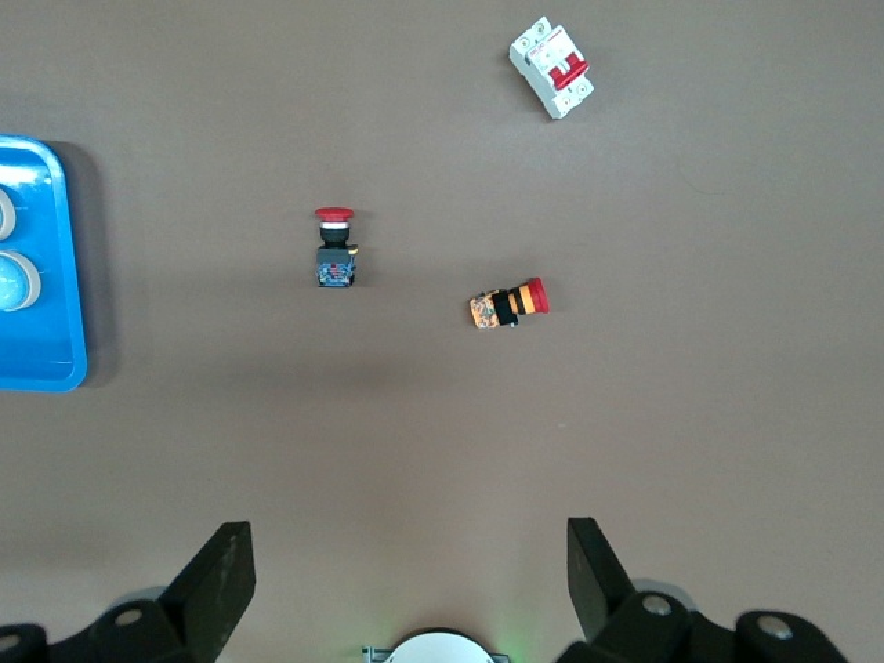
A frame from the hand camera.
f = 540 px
The white breaker block — how much sideways and how much up or down to line up? No need to be exact. Say it as you would aloud.
ten centimetres right / twenty-six centimetres up
How much approach distance remains between the fingertips and the white breaker block? No need to be exact. Say it as you would aloud.
thirty-two centimetres
